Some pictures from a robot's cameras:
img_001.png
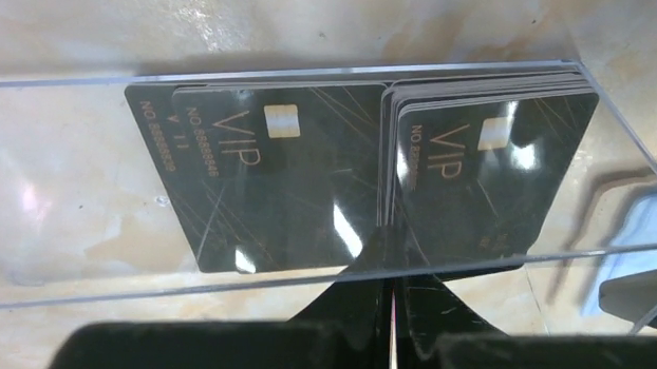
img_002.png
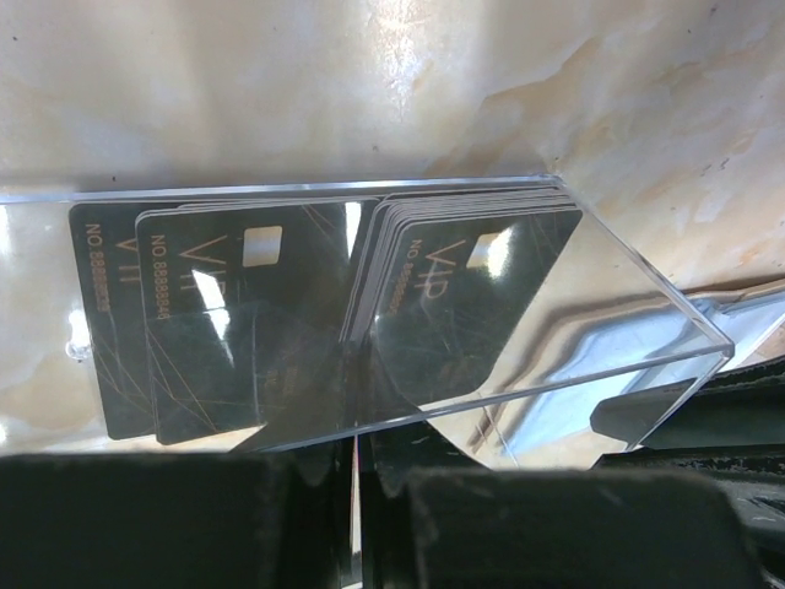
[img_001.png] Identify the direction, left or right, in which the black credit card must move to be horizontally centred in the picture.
Left
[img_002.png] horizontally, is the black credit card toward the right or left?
Left
